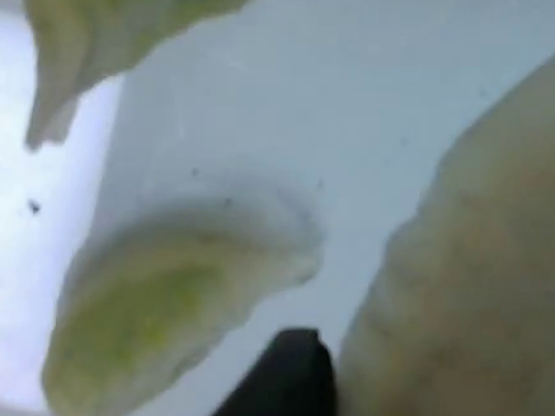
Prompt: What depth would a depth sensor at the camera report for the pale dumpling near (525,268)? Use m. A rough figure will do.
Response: around 0.11 m

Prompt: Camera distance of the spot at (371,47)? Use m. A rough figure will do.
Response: around 0.16 m

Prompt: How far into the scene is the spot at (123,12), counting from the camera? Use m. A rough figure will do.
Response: around 0.14 m

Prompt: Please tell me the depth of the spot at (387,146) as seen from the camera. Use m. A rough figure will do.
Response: around 0.17 m

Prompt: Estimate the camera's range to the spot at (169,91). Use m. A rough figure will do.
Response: around 0.17 m

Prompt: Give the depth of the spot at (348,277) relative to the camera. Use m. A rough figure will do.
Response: around 0.18 m

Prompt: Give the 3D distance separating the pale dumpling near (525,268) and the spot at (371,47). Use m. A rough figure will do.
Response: around 0.06 m

